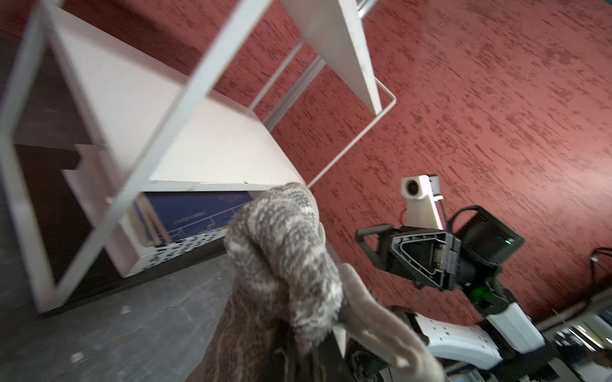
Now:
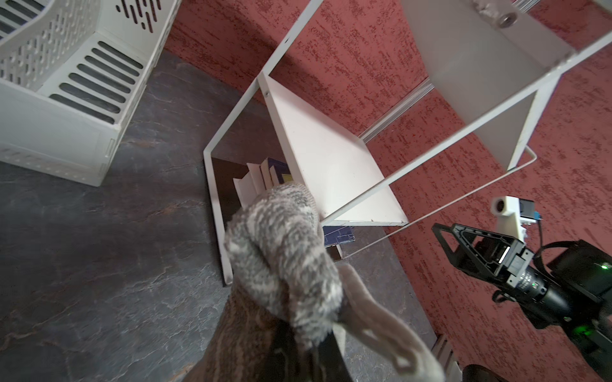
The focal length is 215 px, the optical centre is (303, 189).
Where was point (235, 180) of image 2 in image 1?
[67, 173]
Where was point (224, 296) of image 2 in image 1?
[43, 332]
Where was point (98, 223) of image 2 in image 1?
out of view
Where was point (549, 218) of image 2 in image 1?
[427, 164]
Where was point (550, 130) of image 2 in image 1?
[417, 90]
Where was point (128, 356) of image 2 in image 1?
out of view
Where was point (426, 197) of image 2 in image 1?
[336, 166]
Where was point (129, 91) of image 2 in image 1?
out of view
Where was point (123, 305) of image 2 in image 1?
out of view
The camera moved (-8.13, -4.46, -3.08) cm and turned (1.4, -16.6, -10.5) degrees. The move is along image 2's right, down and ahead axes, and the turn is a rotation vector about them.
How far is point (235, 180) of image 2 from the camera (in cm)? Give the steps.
Same point in image 1: (67, 173)
Lens distortion: small
With the camera's turn undone = (67, 173) rotated by (-1.4, 16.6, 10.5) degrees = (178, 152)
Parallax in x = 178 - 235 = -57 px
Pixels from centre = 178 - 303 = -125 px
Depth = (focal length × move right - pixels from centre × move ahead) / parallax = (215 × (-8.13) - (-125) × (-3.08)) / (-57) = (-1747.95 - 385) / (-57) = -2132.95 / (-57) = 37.4 cm
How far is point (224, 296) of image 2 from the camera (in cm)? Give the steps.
Same point in image 1: (43, 332)
Lens distortion: small, but non-square pixels can throw off triangulation
Depth ≈ 27.4 cm
